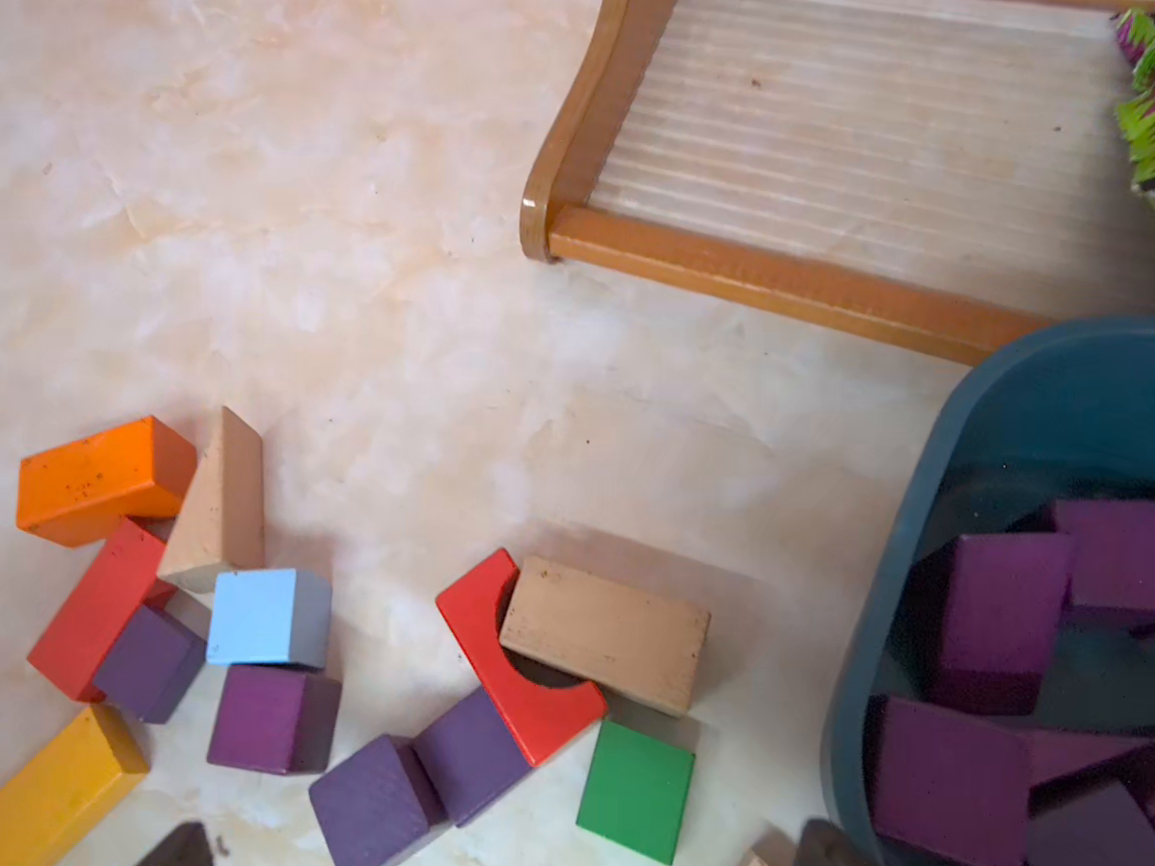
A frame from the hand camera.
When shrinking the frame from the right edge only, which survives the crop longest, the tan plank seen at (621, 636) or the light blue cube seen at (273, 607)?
The light blue cube
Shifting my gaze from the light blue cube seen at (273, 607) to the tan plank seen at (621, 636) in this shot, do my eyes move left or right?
Right
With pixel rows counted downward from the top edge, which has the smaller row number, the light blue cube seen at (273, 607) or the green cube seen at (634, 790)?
The light blue cube
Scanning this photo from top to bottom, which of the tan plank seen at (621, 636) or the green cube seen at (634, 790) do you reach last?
The green cube
